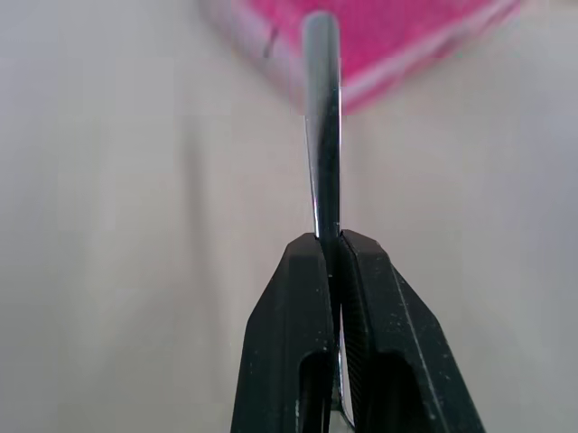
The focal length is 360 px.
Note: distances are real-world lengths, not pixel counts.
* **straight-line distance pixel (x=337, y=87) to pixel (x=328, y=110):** 0.012 m
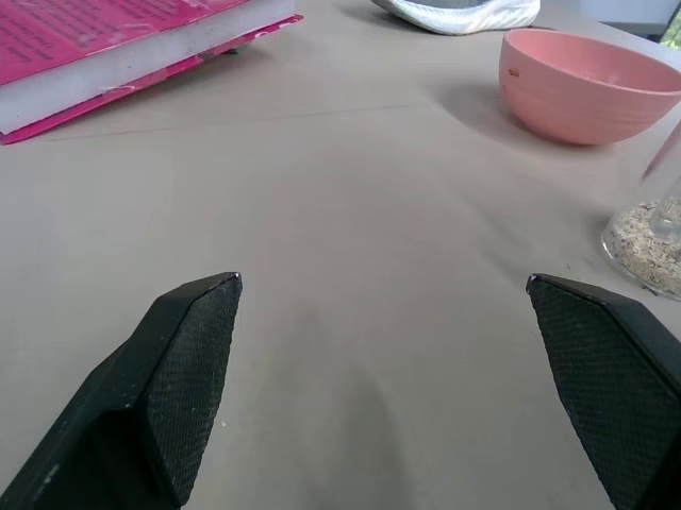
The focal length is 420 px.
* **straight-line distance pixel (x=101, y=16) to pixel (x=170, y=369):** 0.269 m
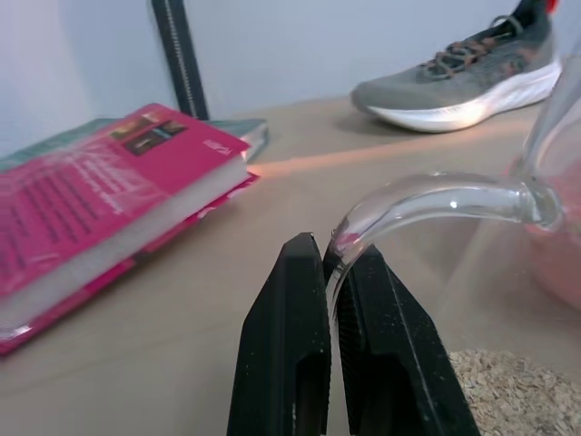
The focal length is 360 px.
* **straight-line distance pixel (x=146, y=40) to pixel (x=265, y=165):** 0.428 m
